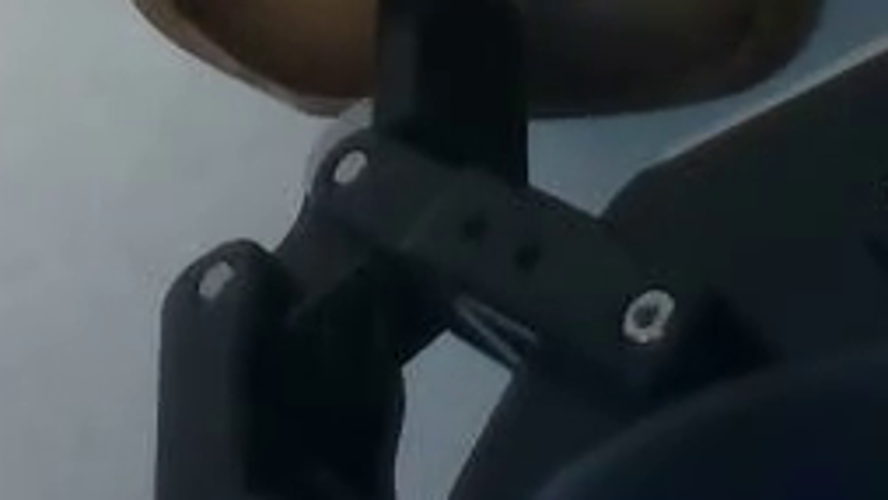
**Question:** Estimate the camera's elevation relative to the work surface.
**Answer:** Approx. 22.6 centimetres

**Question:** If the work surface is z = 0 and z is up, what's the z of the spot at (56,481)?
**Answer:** Approx. 0.0 centimetres

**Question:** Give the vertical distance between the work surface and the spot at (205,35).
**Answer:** Approx. 1.9 centimetres

